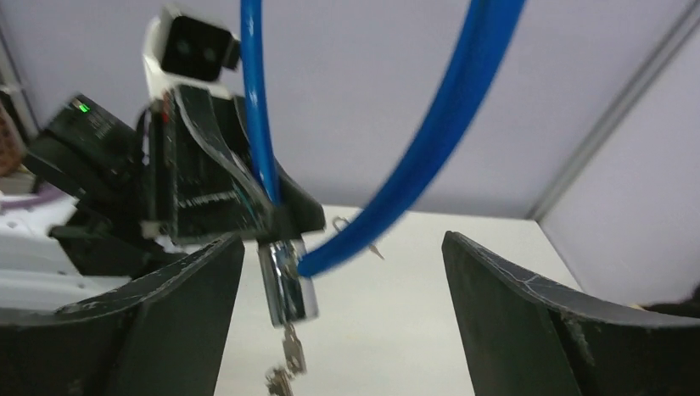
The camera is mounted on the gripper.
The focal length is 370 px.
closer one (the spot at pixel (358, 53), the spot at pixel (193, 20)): the spot at pixel (193, 20)
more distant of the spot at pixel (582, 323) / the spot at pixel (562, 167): the spot at pixel (562, 167)
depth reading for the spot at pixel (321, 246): 14.7 centimetres
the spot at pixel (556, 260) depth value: 77.9 centimetres
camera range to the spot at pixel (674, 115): 61.8 centimetres
